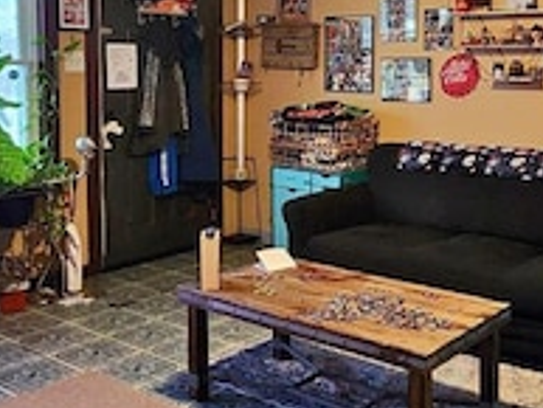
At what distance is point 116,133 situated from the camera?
4.90 m

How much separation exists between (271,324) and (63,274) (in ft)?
6.96

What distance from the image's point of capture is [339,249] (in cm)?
390

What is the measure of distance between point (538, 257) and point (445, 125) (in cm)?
126

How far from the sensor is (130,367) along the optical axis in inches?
141

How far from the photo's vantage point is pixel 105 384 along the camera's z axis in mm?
3404

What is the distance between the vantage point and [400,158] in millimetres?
4440

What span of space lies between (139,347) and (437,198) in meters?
1.71

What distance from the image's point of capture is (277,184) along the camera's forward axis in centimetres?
506

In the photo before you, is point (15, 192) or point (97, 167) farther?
point (97, 167)

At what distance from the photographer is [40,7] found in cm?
449

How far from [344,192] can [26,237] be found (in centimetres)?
182

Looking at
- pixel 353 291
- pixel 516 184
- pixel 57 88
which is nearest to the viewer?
pixel 353 291

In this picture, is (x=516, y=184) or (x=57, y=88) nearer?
(x=516, y=184)

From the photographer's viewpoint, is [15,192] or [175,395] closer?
[175,395]

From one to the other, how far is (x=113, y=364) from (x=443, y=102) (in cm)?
231

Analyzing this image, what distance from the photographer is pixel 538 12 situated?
155 inches

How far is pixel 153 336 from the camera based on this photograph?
12.9ft

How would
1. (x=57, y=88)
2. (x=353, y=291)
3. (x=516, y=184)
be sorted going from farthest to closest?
1. (x=57, y=88)
2. (x=516, y=184)
3. (x=353, y=291)

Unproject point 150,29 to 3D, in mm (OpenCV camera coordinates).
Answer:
(-744, -1130, 4990)

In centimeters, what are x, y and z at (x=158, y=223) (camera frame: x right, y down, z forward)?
(-70, 11, 530)

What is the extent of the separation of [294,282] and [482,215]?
4.44 ft

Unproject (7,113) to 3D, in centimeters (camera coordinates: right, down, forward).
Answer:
(-143, -52, 454)
